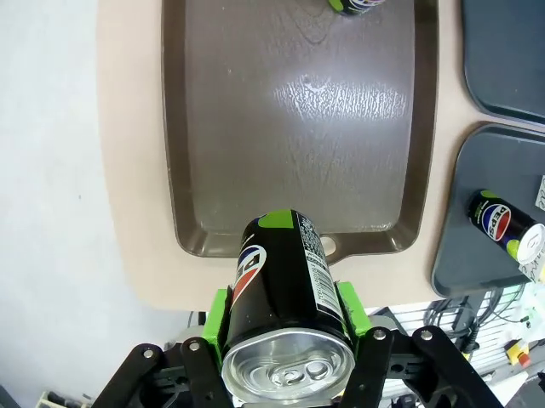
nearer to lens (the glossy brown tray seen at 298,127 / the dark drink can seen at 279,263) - The dark drink can
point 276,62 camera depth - 28.7 cm
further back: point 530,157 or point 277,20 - Point 530,157
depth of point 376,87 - 30.0 cm
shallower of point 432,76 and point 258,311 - Point 258,311
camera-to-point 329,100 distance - 30.6 cm
